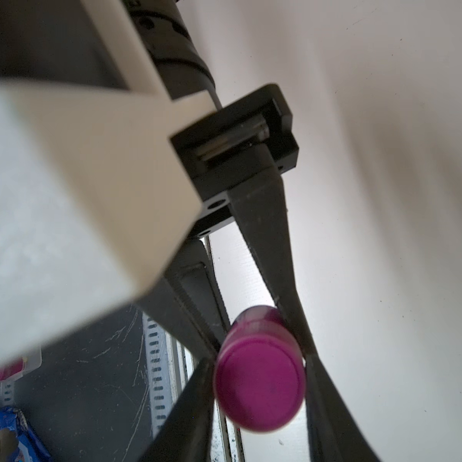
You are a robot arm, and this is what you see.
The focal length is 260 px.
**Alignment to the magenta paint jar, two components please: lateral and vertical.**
0.1 cm right and 1.1 cm up.

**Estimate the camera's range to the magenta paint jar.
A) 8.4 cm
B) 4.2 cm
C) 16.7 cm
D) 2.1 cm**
A) 8.4 cm

